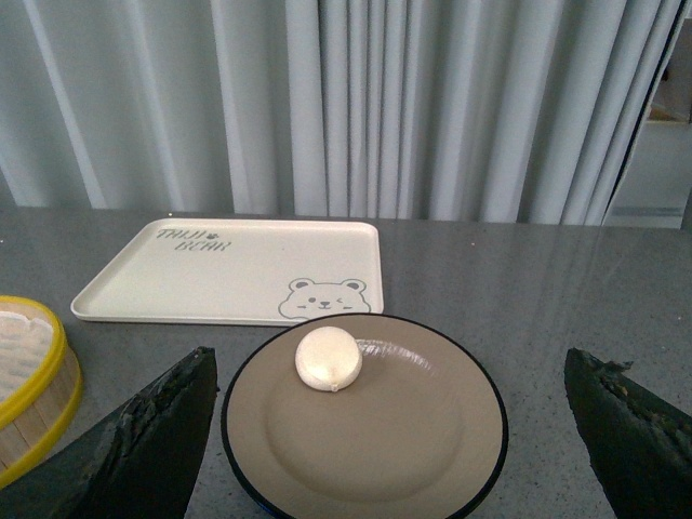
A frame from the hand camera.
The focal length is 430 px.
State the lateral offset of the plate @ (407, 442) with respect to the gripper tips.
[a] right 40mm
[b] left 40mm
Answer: a
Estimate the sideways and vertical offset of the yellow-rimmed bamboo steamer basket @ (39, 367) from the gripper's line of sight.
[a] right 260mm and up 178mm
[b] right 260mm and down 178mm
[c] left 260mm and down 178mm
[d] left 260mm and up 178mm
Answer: c
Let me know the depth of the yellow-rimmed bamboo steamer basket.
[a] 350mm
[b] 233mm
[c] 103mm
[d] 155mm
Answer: a
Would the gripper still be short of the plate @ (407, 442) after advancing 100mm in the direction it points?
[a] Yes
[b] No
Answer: a
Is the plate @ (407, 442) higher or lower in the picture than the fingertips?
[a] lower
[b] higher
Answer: a
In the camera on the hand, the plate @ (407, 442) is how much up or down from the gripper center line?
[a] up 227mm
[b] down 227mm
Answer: b
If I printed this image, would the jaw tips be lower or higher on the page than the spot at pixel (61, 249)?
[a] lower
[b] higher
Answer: a
